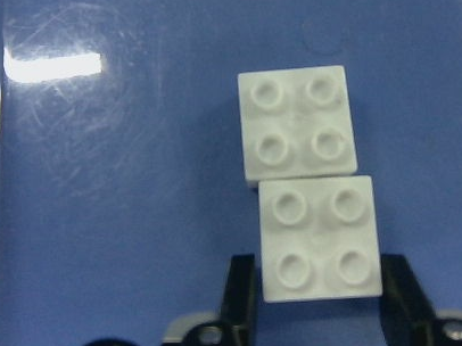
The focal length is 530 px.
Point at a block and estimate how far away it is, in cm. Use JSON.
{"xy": [320, 253], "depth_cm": 14.2}
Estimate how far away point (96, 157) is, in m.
0.169
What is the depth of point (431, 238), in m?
0.165
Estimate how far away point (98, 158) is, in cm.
16.9
